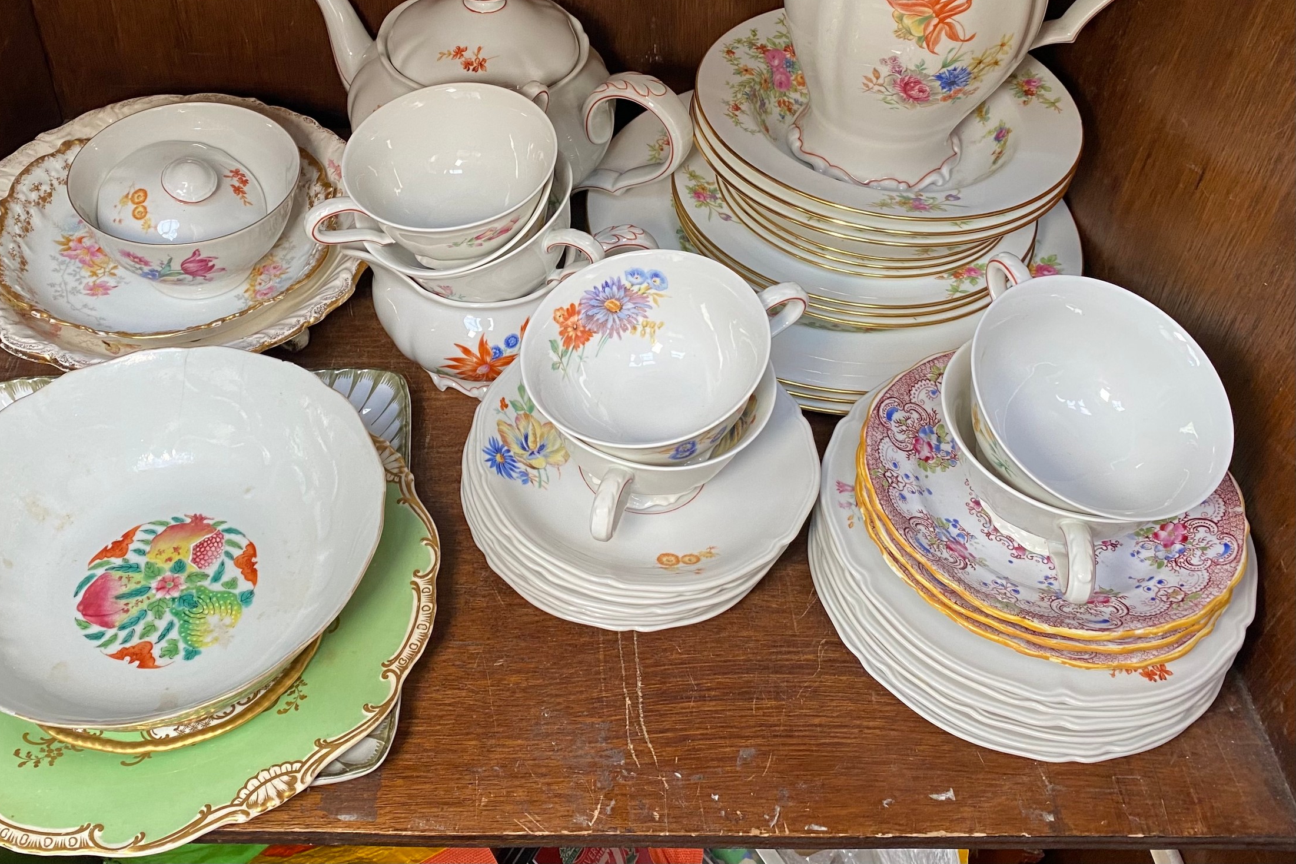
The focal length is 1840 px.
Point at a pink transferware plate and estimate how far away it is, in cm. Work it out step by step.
Location: (1017, 572)
Opposite edges: (867, 461), (1214, 600)
Size in pixels = sqrt((1214 - 867)^2 + (600 - 461)^2) = 374 px
Real size: about 15.2 cm
Distance = focal length * real size / size in pixels = 1840 * 15.2 / 374 = 74.8 cm
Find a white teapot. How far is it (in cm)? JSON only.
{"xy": [500, 57], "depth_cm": 88.2}
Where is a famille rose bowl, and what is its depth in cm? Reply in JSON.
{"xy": [143, 537], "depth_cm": 79.2}
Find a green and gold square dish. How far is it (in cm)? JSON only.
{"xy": [178, 780], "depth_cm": 71.2}
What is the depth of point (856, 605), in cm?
75.9
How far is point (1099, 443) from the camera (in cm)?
77.8
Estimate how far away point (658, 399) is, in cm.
79.8
